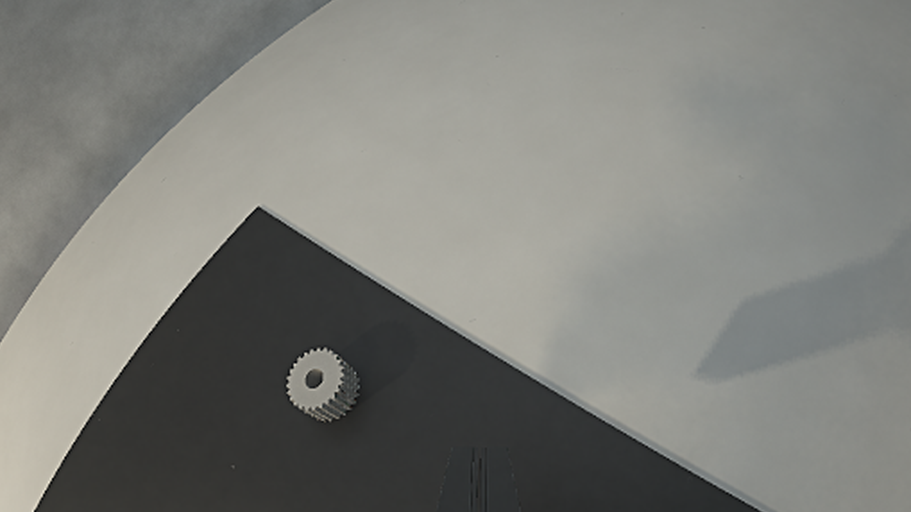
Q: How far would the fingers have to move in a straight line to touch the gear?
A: About 9 centimetres from the gear.
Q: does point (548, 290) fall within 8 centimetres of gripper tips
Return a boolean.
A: False
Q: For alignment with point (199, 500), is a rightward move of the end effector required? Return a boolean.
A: False
